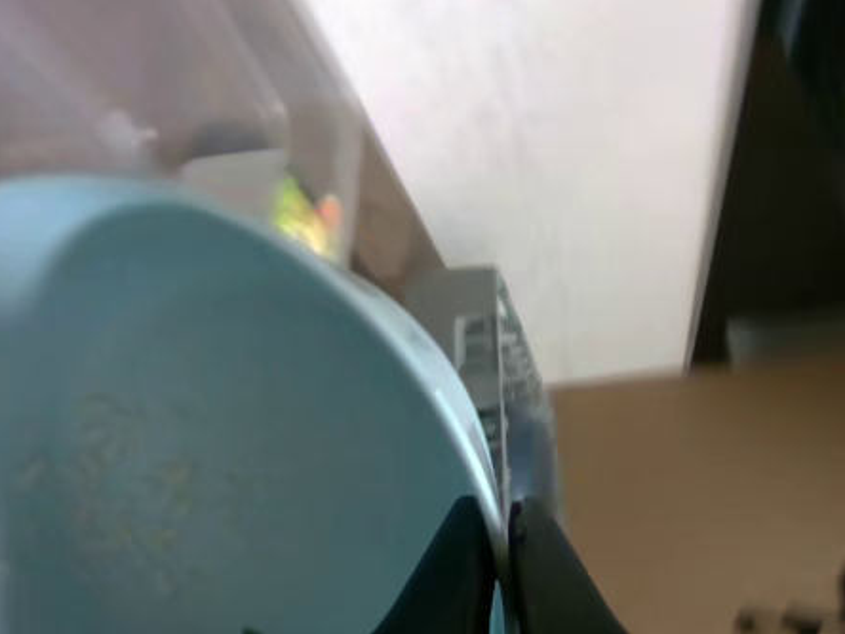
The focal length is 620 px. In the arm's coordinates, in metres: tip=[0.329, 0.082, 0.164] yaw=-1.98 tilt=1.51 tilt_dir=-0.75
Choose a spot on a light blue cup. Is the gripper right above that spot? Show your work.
Light blue cup: pixel (185, 440)
Going straight down, the gripper lands: left of the picture
Gap right in the picture ≈ 0.017 m
Gap up in the picture ≈ 0.034 m
Picture right, in the arm's axes = (cos(yaw), sin(yaw)) = (cos(-1.98), sin(-1.98)) = (-0.398, -0.917)
Picture up, in the arm's axes = (-sin(yaw), cos(yaw)) = (0.917, -0.398)
Move = gap right × picture right + gap up × picture up = 0.017 × (-0.398, -0.917) + 0.034 × (0.917, -0.398) = (0.024, -0.029) m
New position = tip + move = (0.329, 0.082) + (0.024, -0.029) = (0.353, 0.053) m
Length of the move = √(0.024² + (-0.029)²) = 0.038 m
Lined up (within 0.02 m)? 0.038 ≥ 0.02, so no
